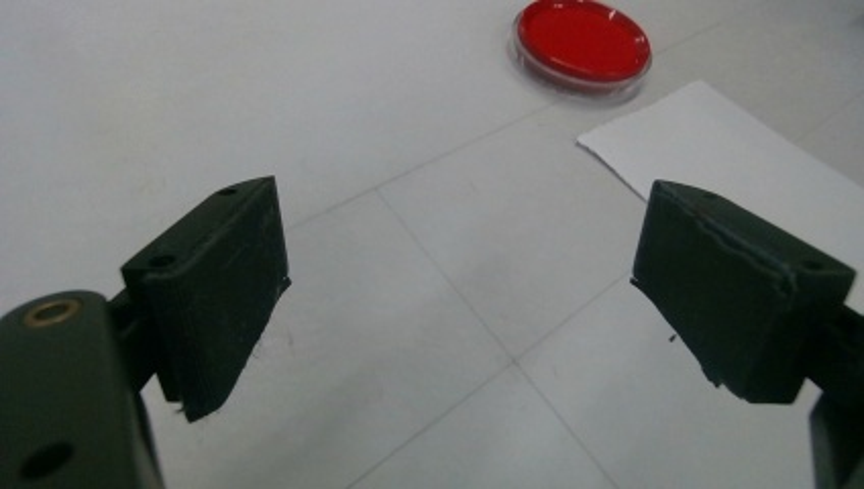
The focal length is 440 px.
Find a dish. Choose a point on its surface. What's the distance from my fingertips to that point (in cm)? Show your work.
Where the fingertips would meet: at (451, 225), depth ≈ 10.8 cm
Dish: at (581, 41), depth ≈ 24.9 cm
Forward = object depth - fingertip depth = 24.9 - 10.8 = 14.1 cm
Right of the fingertips ≈ 8.0 cm
Down from the fingertips ≈ -11.0 cm
Distance = sqrt(forward^2 + right^2 + down^2) = sqrt(14.1^2 + 8.0^2 + (-11.0)^2) = 19.6 cm
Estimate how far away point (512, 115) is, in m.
0.23
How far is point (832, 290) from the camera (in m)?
0.06
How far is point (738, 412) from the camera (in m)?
0.16
